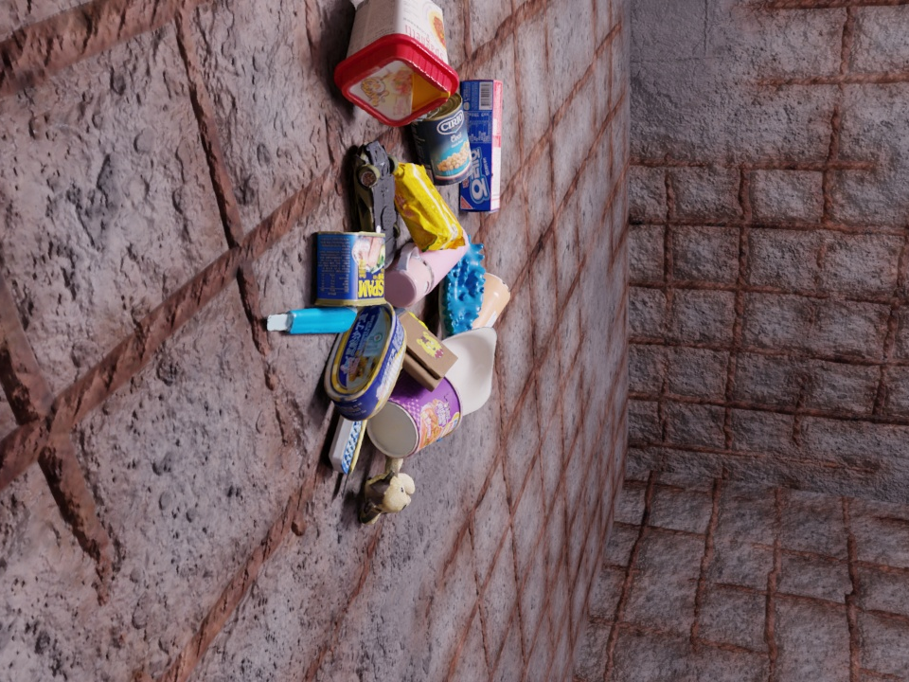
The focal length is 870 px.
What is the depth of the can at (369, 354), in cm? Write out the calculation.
Opposite edges: (389, 304), (341, 416)
True span parallel to the image plane ≈ 14.5 cm
Span in pixels = √((389 − 341)² + (416 − 304)²) = 122 px
Depth = focal length × true span / span in pixels = 870 × 14.5 / 122 = 103.4 cm
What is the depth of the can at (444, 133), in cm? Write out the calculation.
Opposite edges: (448, 98), (464, 179)
True span parallel to the image plane ≈ 11.4 cm
Span in pixels = √((464 − 448)² + (179 − 98)²) = 83 px
Depth = focal length × true span / span in pixels = 870 × 11.4 / 83 = 119.5 cm
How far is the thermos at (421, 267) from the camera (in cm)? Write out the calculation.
Opposite edges: (464, 235), (396, 307)
True span parallel to the image plane ≈ 13.6 cm
Span in pixels = √((464 − 396)² + (307 − 235)²) = 99 px
Depth = focal length × true span / span in pixels = 870 × 13.6 / 99 = 119.5 cm
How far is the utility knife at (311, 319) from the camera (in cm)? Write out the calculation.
Opposite edges: (266, 320), (354, 319)
True span parallel to the image plane ≈ 9.7 cm
Span in pixels = √((354 − 266)² + (320 − 319)²) = 88 px
Depth = focal length × true span / span in pixels = 870 × 9.7 / 88 = 95.9 cm
